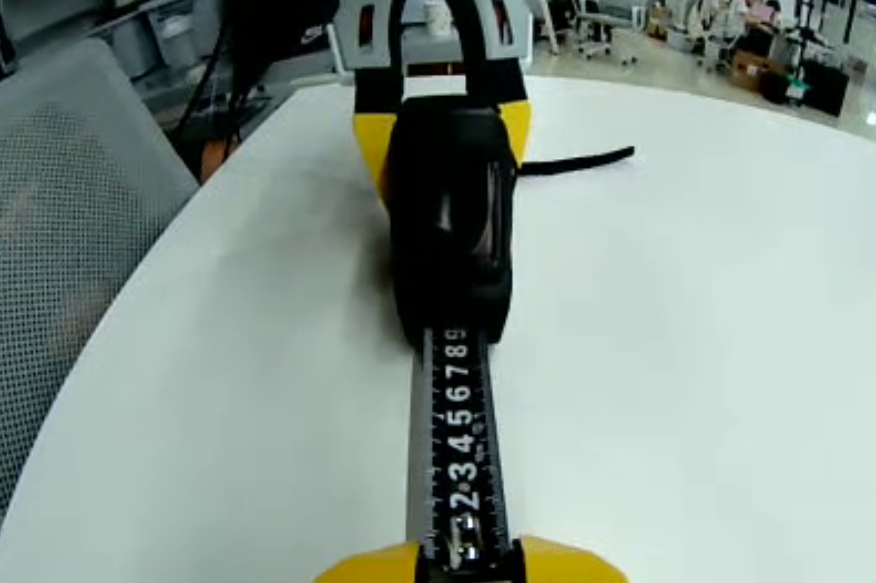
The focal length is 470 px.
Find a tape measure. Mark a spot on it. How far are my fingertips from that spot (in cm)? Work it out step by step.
Where the fingertips would meet: pixel (489, 537), depth ≈ 12.5 cm
Tape measure: pixel (464, 506), depth ≈ 12.0 cm
Ahead = object depth - fingertip depth = 12.0 - 12.5 = -0.5 cm
Right of the fingertips ≈ -0.7 cm
Down from the fingertips ≈ -1.2 cm
Straight-line distance = √(ahead² + right² + down²) = √((-0.5)² + (-0.7)² + (-1.2)²) = 1.5 cm
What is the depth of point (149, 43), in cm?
99.9
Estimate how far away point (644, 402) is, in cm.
17.3
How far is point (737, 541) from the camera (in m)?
0.13
